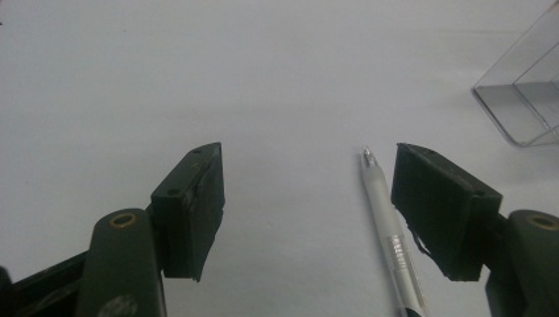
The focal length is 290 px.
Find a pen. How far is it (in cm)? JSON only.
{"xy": [397, 267], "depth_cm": 13.8}
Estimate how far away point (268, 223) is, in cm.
14.0
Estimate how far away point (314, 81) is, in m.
0.201
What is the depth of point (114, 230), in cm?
6.3
